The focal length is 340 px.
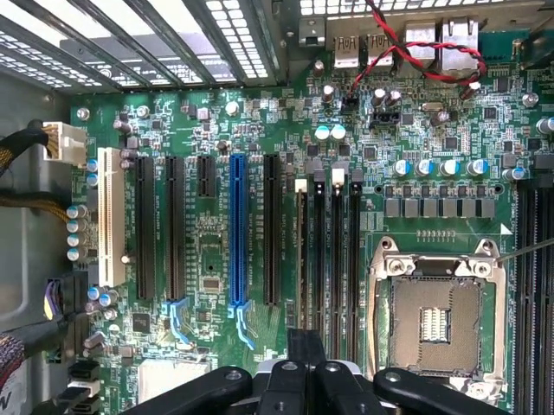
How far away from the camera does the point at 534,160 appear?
18.7cm

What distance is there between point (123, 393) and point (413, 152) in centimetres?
24.2

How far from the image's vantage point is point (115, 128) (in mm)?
208

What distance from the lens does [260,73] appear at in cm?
19.1

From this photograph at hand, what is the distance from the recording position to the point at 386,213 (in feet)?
0.646

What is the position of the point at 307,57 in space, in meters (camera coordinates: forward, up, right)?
(0.203, 0.092, 0.019)

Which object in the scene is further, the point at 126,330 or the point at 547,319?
the point at 126,330

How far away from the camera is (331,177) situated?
19.0cm

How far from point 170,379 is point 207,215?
0.106 metres

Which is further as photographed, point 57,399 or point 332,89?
point 57,399

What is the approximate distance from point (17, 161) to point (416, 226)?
0.775 ft

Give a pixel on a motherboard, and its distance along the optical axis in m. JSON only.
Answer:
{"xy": [260, 259], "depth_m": 0.212}

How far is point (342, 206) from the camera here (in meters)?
0.201

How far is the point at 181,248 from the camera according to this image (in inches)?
8.45

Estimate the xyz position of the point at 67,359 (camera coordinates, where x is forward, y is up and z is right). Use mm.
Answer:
(208, -91, -129)

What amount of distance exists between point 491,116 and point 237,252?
0.166 metres

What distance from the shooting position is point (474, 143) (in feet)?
0.637
